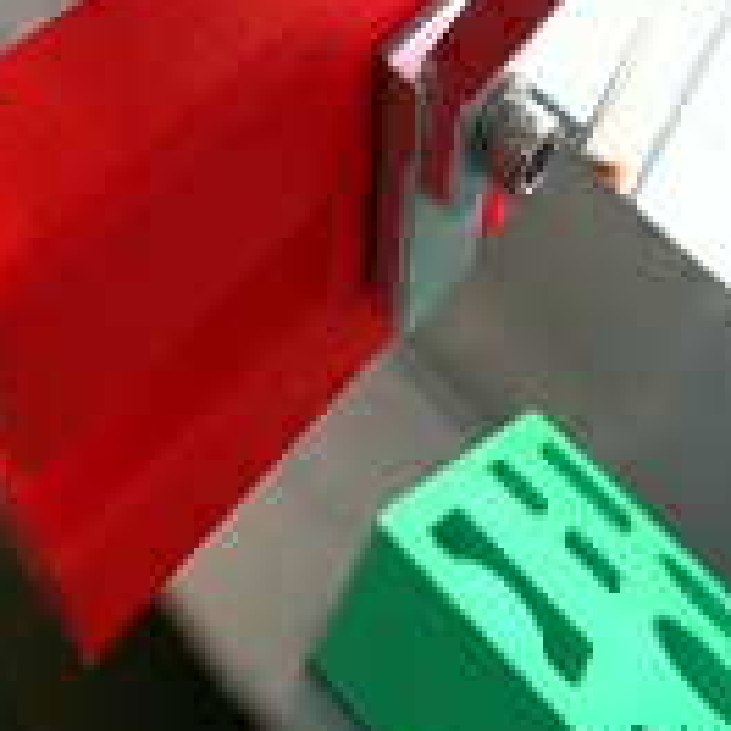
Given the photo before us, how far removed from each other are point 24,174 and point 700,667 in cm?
37.0

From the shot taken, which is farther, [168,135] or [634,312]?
[634,312]

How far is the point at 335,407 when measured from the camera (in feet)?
1.547

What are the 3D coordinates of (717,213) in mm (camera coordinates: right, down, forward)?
(257, -84, 650)

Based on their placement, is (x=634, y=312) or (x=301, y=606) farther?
(x=634, y=312)

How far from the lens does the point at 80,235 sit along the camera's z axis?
0.084 m

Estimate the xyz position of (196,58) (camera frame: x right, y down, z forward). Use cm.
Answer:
(-1.9, -2.6, 9.6)

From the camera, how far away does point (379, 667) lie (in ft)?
0.948

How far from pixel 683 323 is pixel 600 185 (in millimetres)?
90

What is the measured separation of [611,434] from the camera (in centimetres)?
56.2

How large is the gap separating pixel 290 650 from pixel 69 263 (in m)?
0.232

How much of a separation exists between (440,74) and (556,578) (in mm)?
254

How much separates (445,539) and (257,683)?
3.52 inches

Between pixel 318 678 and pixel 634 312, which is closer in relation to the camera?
pixel 318 678

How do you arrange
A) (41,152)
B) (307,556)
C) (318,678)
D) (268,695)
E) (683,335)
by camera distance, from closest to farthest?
(41,152), (268,695), (318,678), (307,556), (683,335)

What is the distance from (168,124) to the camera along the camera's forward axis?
9.1cm

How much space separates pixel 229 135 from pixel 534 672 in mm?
213

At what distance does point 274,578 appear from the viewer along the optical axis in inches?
12.79

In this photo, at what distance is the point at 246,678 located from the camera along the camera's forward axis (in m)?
0.276

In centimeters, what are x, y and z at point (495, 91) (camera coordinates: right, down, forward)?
(1.6, -2.6, 10.9)

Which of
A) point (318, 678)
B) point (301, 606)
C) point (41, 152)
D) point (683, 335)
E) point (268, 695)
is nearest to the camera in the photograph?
point (41, 152)

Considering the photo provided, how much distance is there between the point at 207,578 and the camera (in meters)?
0.301

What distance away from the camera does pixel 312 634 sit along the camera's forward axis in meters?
0.315
